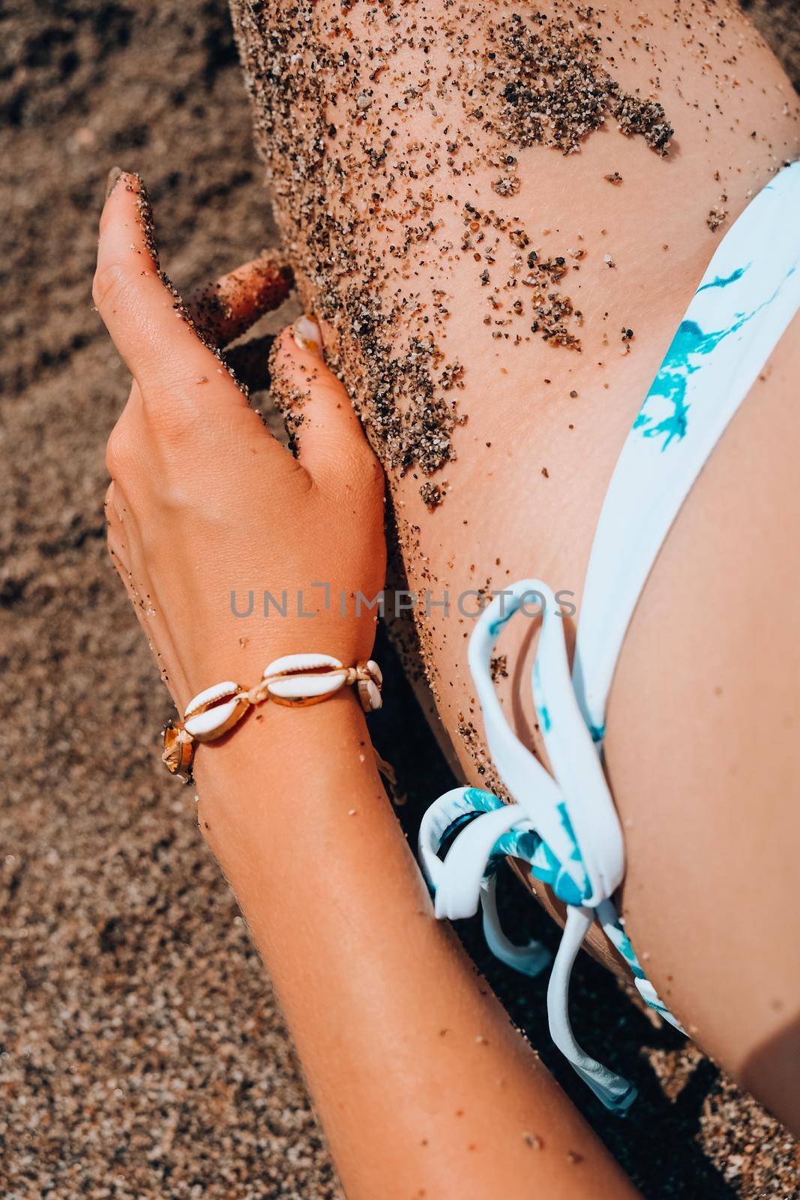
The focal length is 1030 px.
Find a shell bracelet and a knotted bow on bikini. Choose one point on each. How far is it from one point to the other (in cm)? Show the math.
Shell bracelet: pixel (274, 688), depth ≈ 32.3 cm
Knotted bow on bikini: pixel (539, 828), depth ≈ 29.4 cm
Gap in the image plane ≈ 8.7 cm
Depth gap = 32.3 − 29.4 = 2.9 cm
Straight-line distance = √(gap in the image plane² + depth gap²) = √(8.7² + 2.9²) = 9.2 cm
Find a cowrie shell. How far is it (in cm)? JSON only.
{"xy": [305, 678], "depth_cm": 32.5}
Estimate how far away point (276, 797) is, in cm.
31.7
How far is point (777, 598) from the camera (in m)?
0.258
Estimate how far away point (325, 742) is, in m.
0.323
